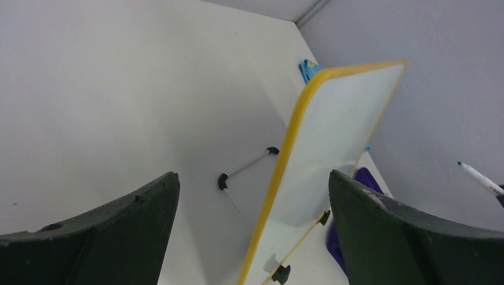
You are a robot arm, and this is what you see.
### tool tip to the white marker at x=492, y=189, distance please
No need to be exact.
The fingertips are 12 in from the white marker at x=492, y=189.

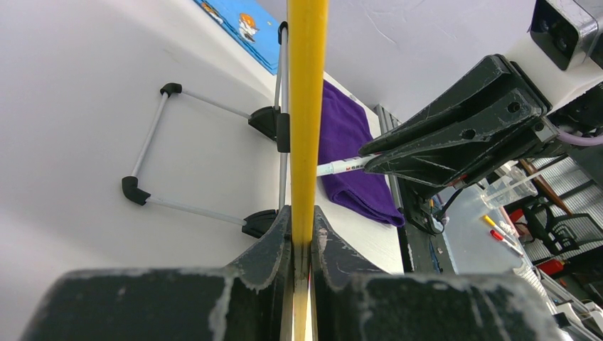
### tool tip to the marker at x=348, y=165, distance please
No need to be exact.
The fingertips are 4 in from the marker at x=348, y=165.

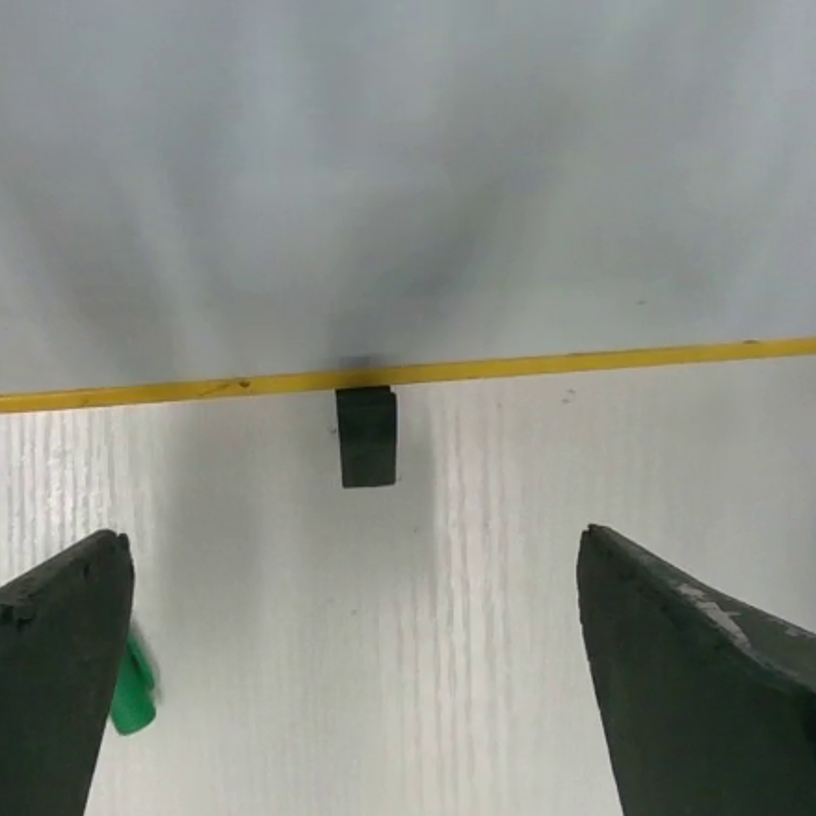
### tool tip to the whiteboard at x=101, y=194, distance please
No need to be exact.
The fingertips are 3 in from the whiteboard at x=101, y=194.

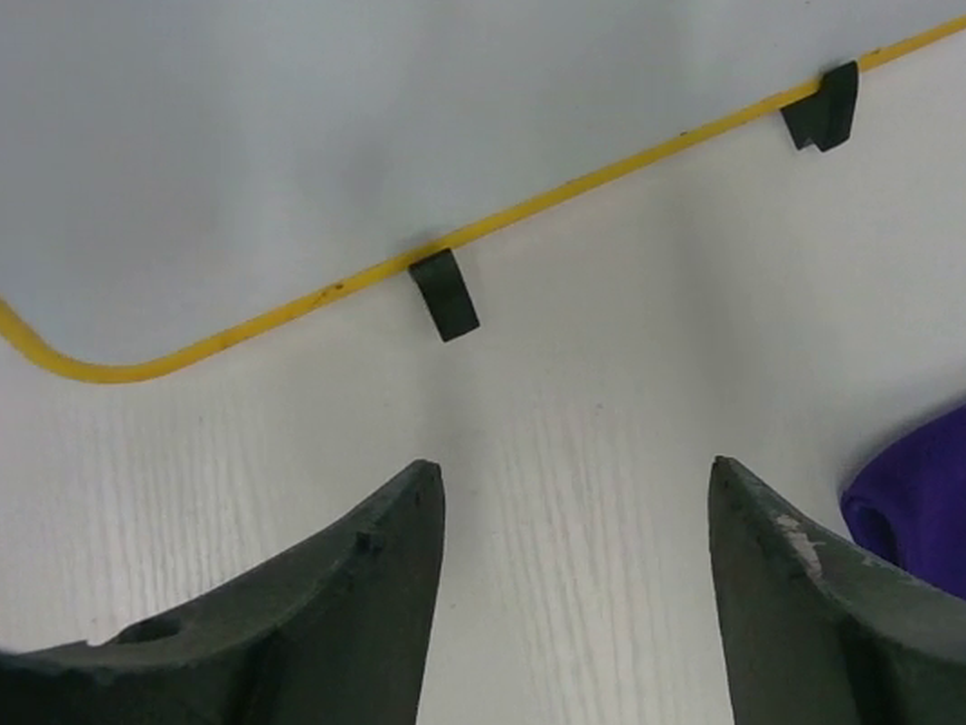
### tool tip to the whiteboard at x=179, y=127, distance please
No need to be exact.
The fingertips are 5 in from the whiteboard at x=179, y=127.

